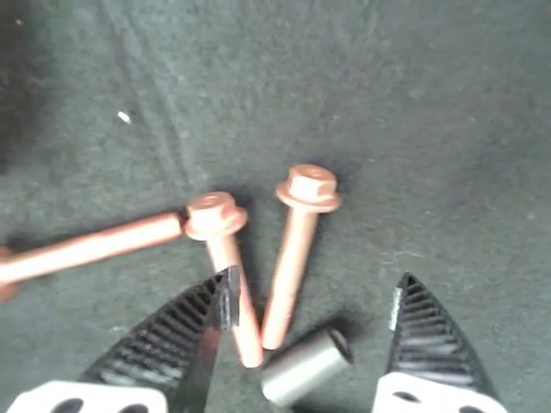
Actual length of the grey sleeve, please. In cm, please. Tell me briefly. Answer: Looks like 4.1cm.
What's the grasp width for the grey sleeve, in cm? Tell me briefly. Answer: 1.8cm
